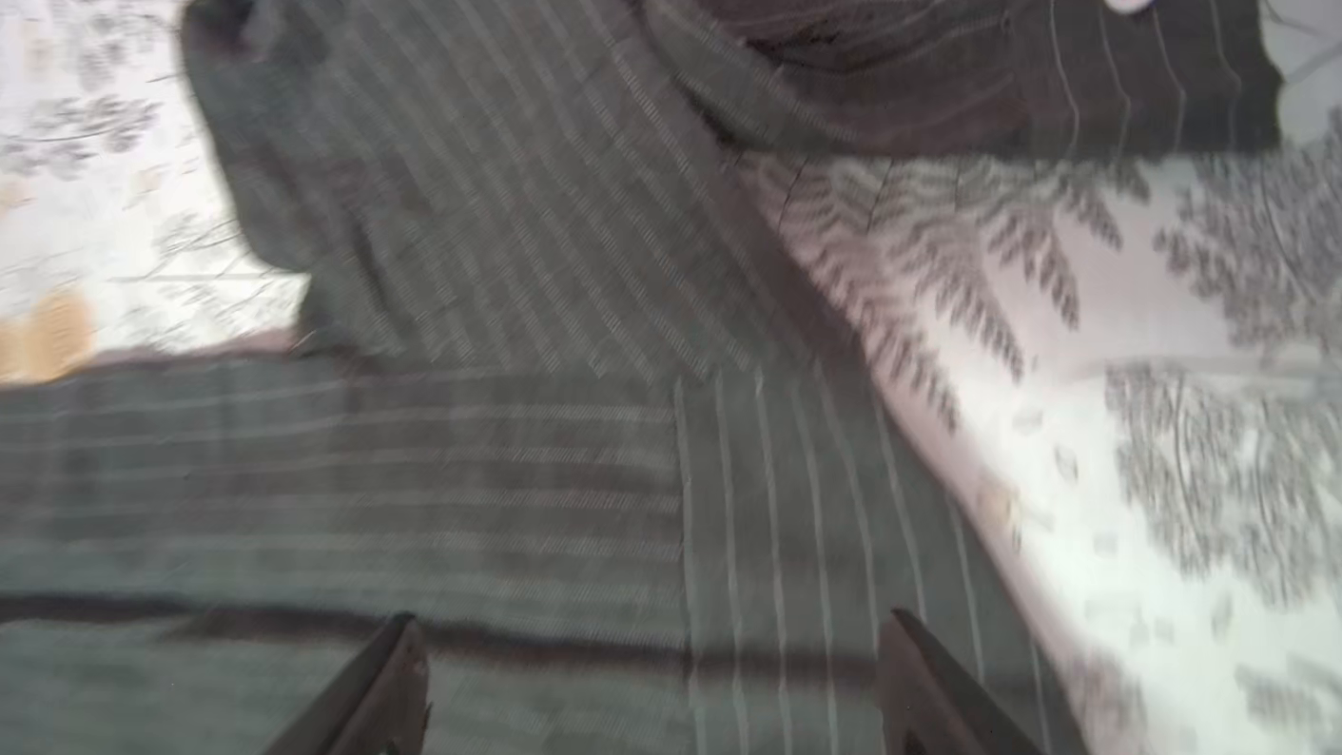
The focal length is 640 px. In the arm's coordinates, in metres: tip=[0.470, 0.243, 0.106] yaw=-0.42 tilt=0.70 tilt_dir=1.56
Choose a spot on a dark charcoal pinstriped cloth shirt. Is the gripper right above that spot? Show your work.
Dark charcoal pinstriped cloth shirt: pixel (570, 443)
Where the gripper would land: (746, 535)
Gap right in the image ≈ -0.053 m
Gap up in the image ≈ 0.023 m
Image right, in the arm's axes = (cos(yaw), sin(yaw)) = (cos(-0.42), sin(-0.42)) = (0.913, -0.408)
Image up, in the arm's axes = (-sin(yaw), cos(yaw)) = (0.408, 0.913)
Move = gap right * image right + gap up * image up = -0.053 * (0.913, -0.408) + 0.023 * (0.408, 0.913) = (-0.039, 0.043) m
New position = tip + move = (0.470, 0.243) + (-0.039, 0.043) = (0.431, 0.286) m
Distance to move = sqrt((-0.039)^2 + 0.043^2) = 0.058 m
Lined up (within 0.02 m)? 0.058 >= 0.02, so no
